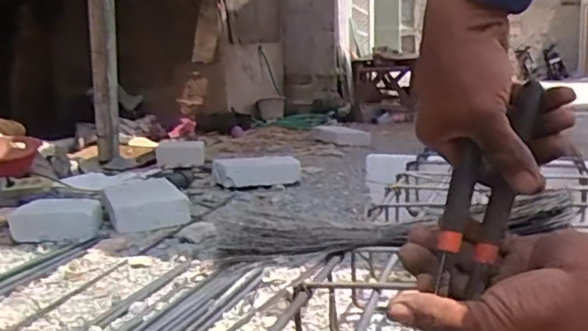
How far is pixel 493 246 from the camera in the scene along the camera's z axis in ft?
1.247

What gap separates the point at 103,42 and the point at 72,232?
4.957 feet

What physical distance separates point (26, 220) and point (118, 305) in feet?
1.745

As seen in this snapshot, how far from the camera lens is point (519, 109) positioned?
39.4 centimetres

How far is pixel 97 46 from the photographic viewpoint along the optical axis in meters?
2.731

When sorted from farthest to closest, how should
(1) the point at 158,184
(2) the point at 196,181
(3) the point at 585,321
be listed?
(2) the point at 196,181 > (1) the point at 158,184 > (3) the point at 585,321

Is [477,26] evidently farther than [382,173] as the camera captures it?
No

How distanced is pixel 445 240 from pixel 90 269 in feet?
3.476

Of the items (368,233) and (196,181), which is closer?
(368,233)

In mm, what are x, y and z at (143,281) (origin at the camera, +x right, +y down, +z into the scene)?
(-304, 235, 1204)

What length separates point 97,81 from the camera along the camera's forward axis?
8.757 ft

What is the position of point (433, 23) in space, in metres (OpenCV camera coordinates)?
(0.086, -0.087, 0.361)

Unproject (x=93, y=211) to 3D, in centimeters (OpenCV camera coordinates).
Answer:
(-51.3, 11.7, 152.1)

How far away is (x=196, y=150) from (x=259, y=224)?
71.73 inches

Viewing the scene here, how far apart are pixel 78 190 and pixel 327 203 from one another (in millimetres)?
849

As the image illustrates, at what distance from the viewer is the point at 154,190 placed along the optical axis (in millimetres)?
1654

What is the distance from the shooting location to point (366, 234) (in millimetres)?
710

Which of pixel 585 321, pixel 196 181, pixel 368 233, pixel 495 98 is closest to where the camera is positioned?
pixel 585 321

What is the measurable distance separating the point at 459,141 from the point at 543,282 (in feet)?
0.336

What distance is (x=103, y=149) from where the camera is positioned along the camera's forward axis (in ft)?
9.371

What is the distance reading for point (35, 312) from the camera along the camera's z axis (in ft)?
3.532

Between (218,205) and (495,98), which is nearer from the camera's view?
(495,98)

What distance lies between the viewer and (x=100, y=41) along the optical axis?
8.985 ft
